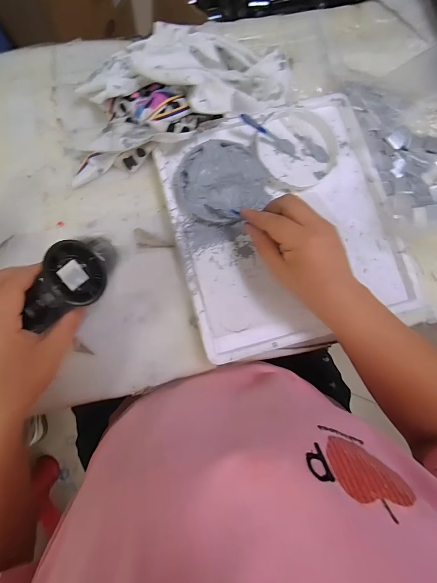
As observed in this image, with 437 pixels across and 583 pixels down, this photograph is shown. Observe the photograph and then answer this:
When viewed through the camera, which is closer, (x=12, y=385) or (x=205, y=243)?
(x=12, y=385)

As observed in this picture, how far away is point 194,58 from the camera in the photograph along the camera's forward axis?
0.302 m

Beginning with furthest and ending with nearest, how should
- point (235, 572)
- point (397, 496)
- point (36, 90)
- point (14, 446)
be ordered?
point (36, 90)
point (14, 446)
point (397, 496)
point (235, 572)

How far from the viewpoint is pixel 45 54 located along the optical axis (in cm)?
31.7

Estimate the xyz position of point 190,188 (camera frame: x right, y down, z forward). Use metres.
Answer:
(-0.034, -0.123, 0.330)

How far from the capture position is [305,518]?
0.205m

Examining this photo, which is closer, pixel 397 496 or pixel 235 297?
pixel 397 496

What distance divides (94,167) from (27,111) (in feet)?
0.366

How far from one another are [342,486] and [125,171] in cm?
34.7

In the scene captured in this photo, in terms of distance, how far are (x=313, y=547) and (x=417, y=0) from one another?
62.3 cm

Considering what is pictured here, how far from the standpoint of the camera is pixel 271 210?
296 millimetres

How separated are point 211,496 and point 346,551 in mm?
77

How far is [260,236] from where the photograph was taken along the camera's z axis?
0.296 m

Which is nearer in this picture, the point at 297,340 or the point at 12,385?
the point at 12,385

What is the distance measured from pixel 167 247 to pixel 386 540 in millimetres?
280

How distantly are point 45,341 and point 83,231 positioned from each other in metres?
0.140

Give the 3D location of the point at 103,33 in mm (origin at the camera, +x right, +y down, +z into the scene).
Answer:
(-367, -828, 794)

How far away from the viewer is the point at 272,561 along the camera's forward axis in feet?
0.648

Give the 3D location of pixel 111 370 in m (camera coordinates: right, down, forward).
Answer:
(-0.122, 0.083, 0.337)

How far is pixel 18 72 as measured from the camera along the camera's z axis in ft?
1.002

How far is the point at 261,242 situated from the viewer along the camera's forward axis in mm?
297

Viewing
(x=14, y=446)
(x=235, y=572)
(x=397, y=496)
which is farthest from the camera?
(x=14, y=446)

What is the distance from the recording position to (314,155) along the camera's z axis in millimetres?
359
